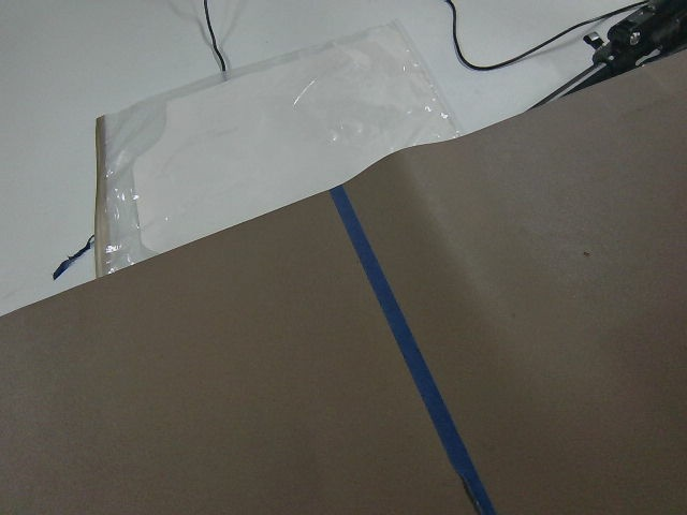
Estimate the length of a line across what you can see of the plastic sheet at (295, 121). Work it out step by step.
True size: about 37.7 cm
Edge pixels: (96, 198), (426, 72)
Apparent size = sqrt((426 - 96)^2 + (198 - 72)^2) = 353 px
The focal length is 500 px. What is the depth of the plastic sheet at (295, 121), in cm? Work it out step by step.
Depth = focal length * true size / apparent size = 500 * 37.7 / 353 = 53.4 cm
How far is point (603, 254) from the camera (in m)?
0.300
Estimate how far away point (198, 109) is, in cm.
56.7
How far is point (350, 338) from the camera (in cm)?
29.9
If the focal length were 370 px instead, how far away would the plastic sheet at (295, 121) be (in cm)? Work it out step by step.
Depth = focal length * true size / apparent size = 370 * 37.7 / 353 = 39.5 cm
